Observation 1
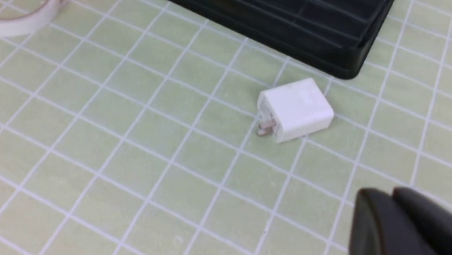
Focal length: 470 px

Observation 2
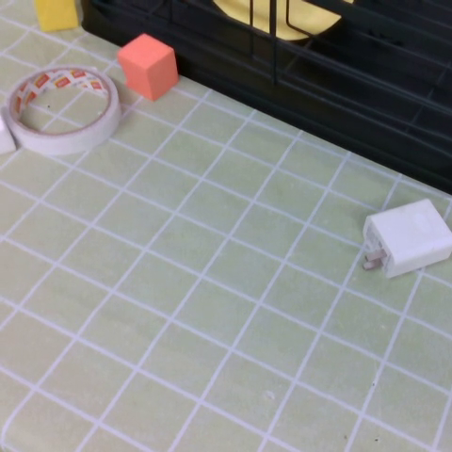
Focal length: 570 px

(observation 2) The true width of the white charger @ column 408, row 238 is 0.07 m.
